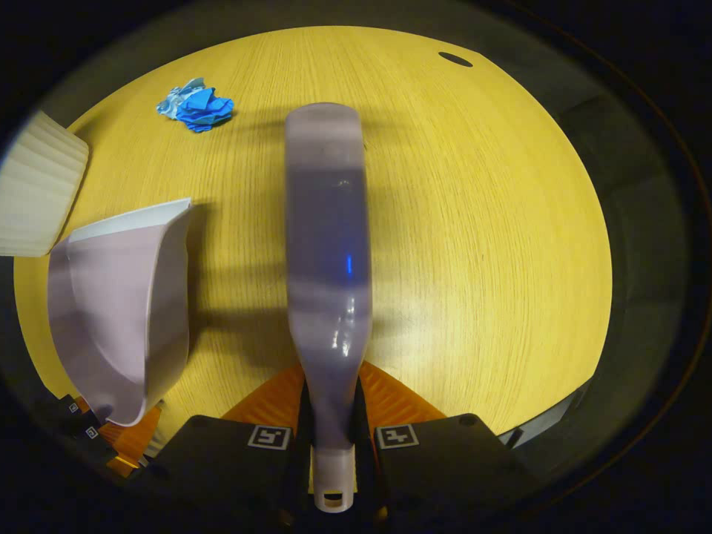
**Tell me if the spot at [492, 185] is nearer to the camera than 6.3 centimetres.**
No

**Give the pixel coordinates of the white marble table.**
There isn't a white marble table in this view.

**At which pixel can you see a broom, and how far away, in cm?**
[325, 244], 9.3 centimetres

